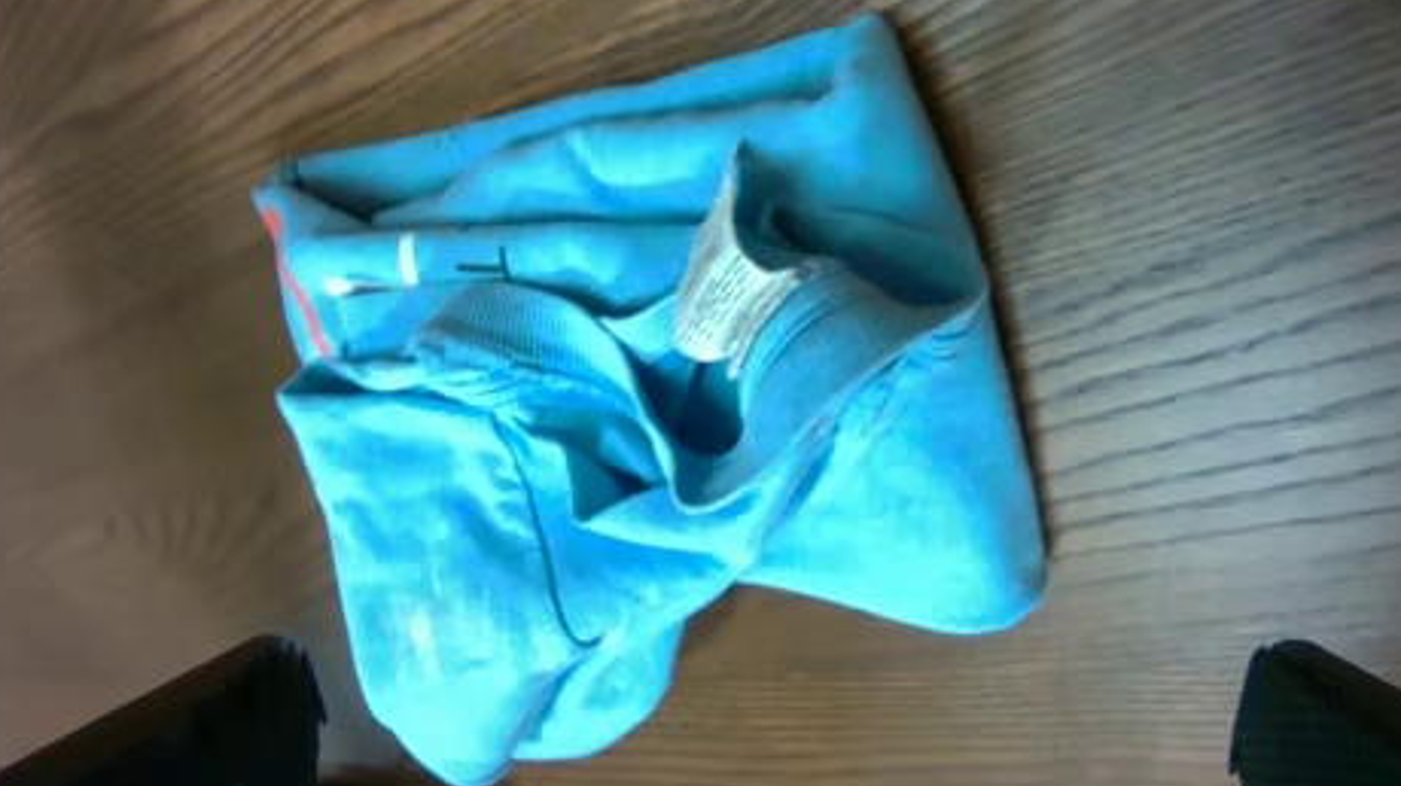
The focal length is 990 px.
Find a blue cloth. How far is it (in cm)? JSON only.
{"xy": [564, 479], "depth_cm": 23.5}
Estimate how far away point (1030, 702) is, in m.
0.296
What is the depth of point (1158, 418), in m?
0.229
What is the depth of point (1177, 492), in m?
0.237
